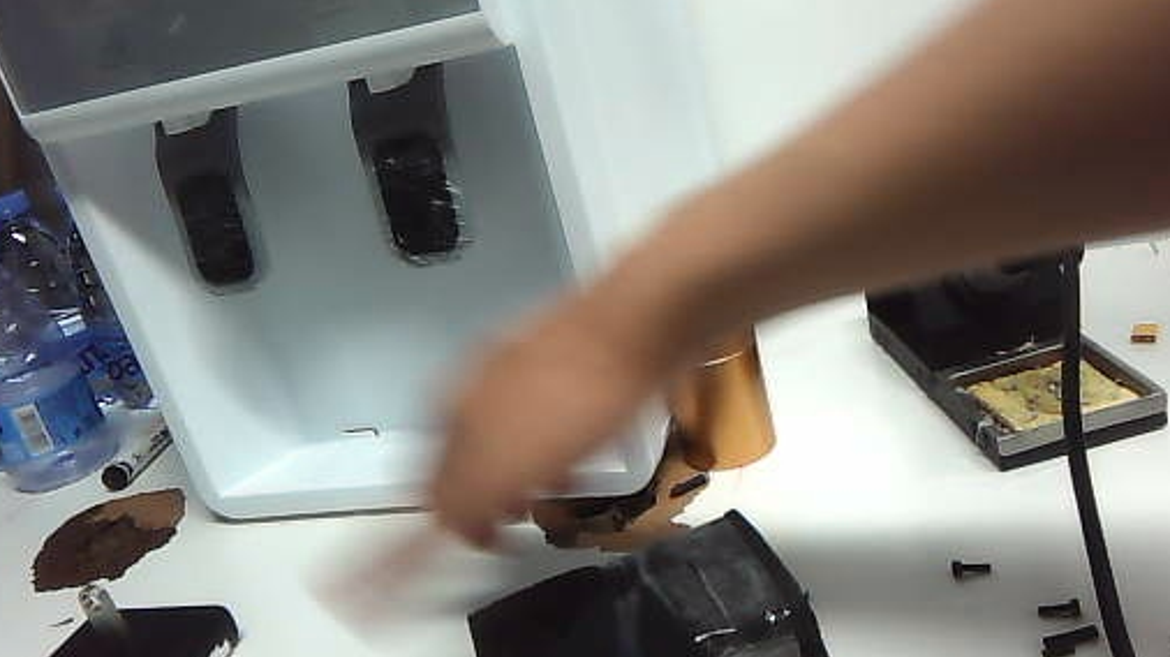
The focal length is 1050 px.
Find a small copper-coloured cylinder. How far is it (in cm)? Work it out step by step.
Position in the image: (720, 401)
Opposite edges: (674, 412), (765, 394)
Apparent size = √((765 - 674)² + (412 - 394)²) = 93 px
Physical size ≈ 4.2 cm
Depth = focal length · physical size / apparent size = 1050 · 4.2 / 93 = 47.4 cm
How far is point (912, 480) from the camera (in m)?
0.436
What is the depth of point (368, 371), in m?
0.540
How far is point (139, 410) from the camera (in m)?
0.716
